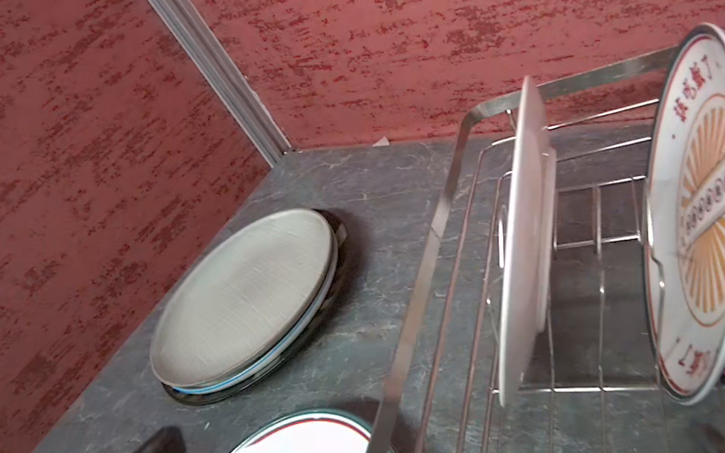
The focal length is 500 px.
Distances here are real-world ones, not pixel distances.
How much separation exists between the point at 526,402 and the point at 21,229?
60.1cm

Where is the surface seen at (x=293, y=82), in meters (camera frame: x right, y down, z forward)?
(-0.098, -0.200, 0.738)

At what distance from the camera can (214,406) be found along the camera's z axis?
19.88 inches

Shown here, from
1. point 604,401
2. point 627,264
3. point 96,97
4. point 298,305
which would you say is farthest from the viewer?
point 96,97

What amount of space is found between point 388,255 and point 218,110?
1.415 ft

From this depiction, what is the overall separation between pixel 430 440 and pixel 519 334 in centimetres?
15.2

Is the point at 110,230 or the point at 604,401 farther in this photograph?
the point at 110,230

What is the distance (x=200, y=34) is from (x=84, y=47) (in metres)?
0.150

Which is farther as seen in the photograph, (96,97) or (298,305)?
(96,97)

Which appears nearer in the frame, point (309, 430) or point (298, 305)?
point (309, 430)

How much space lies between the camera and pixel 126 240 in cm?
72.9

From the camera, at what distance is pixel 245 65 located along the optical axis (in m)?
0.774

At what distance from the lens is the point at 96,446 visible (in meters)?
0.560

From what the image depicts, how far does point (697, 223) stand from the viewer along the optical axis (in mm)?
255

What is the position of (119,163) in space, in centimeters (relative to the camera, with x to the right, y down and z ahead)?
(-32.0, -8.3, 71.3)

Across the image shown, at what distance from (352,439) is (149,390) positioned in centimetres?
30.6

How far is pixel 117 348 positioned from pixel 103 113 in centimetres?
29.2

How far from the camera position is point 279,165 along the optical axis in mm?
810

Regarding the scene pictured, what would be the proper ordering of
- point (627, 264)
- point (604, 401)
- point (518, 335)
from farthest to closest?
1. point (627, 264)
2. point (604, 401)
3. point (518, 335)

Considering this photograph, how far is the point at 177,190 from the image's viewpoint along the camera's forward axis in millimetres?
771

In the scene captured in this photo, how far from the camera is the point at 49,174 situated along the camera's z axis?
0.658 m

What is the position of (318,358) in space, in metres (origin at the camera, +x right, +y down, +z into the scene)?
(-0.037, 0.109, 0.475)

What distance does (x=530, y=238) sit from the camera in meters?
0.231
